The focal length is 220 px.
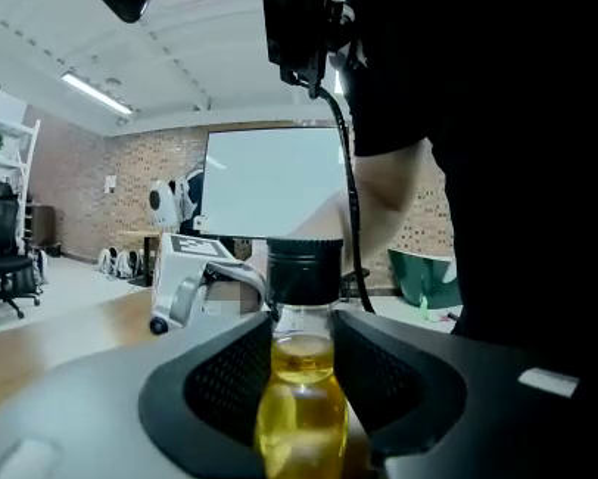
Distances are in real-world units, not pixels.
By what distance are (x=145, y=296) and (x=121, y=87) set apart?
378.4 cm

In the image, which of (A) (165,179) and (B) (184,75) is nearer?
(B) (184,75)

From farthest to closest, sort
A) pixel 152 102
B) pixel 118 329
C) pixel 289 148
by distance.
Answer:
pixel 152 102 > pixel 289 148 > pixel 118 329

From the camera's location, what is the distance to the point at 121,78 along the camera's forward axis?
7.051ft

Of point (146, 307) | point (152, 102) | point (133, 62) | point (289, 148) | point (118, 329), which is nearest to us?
point (118, 329)

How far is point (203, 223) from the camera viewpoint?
5.237ft

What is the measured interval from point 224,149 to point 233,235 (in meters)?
0.691

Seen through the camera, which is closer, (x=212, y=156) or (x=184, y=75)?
(x=212, y=156)

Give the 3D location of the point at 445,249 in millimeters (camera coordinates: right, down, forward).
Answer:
(2019, 189, 2770)

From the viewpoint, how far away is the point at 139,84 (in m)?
2.368

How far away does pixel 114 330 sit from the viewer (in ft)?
1.065

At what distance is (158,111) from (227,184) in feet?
9.700

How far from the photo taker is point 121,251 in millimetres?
3143

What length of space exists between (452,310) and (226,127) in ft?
12.737

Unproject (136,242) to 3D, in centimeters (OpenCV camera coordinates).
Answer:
(-258.2, 11.1, 312.2)

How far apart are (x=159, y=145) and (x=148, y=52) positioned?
1.696m

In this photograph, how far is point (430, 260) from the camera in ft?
7.203

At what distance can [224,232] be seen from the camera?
5.382ft

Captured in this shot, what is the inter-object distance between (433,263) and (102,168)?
533.2cm

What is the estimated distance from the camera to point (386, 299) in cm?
269.1

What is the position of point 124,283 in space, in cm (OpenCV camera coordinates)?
(-237.0, 66.8, 262.3)

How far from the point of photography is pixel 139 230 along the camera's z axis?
3120 millimetres
